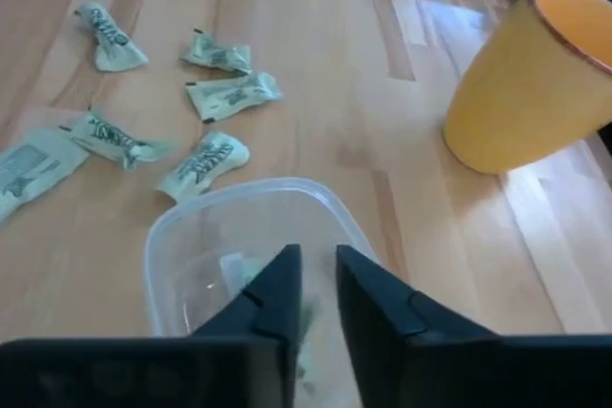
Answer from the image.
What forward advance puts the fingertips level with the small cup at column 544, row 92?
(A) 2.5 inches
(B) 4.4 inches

(B)

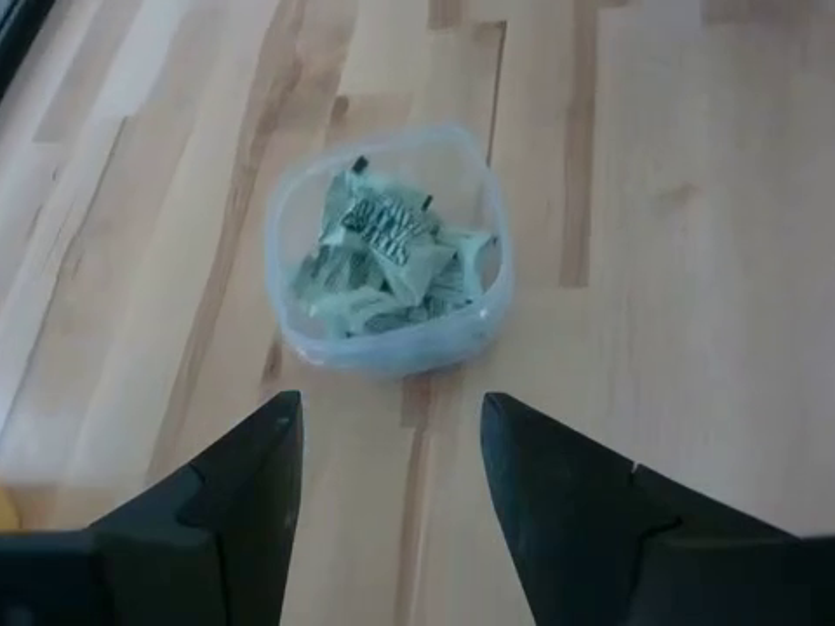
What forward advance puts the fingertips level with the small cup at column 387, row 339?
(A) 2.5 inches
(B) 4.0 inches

(A)

